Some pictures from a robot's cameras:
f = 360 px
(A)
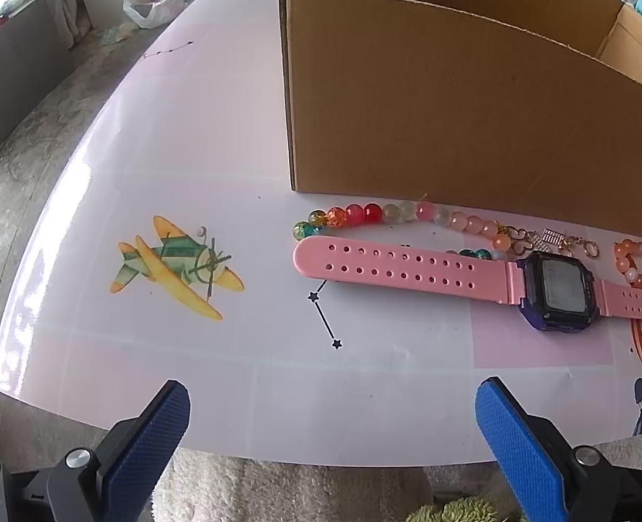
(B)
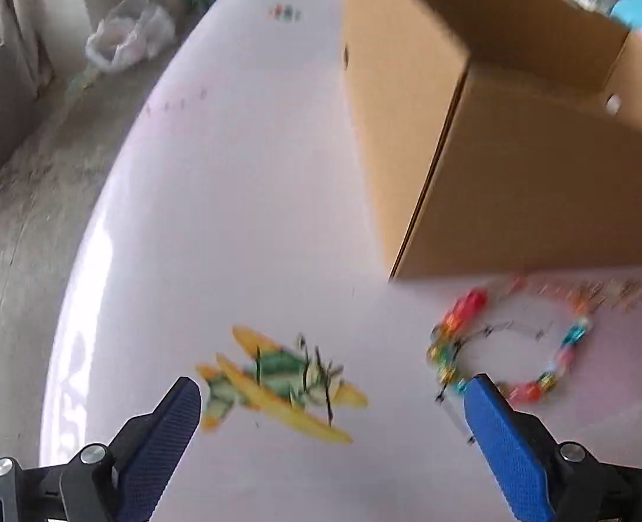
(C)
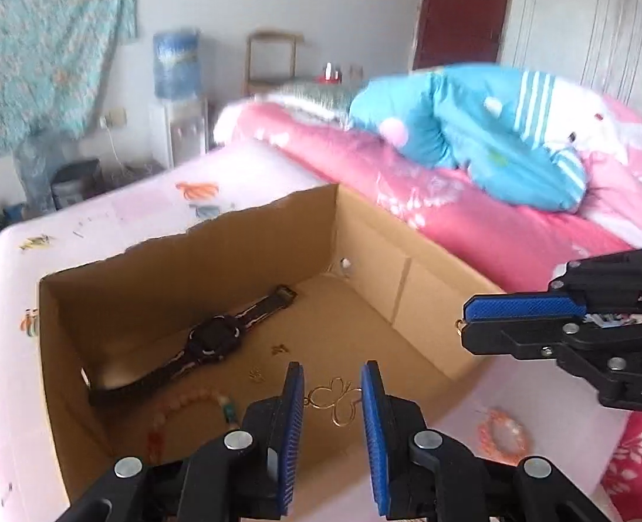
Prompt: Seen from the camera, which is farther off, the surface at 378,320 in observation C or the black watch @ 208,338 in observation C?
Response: The surface at 378,320 in observation C

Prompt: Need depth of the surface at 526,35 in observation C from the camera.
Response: Approximately 188.2 cm

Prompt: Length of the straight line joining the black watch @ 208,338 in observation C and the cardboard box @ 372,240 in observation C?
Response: Approximately 17.7 cm

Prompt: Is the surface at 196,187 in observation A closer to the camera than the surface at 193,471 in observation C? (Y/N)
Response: N

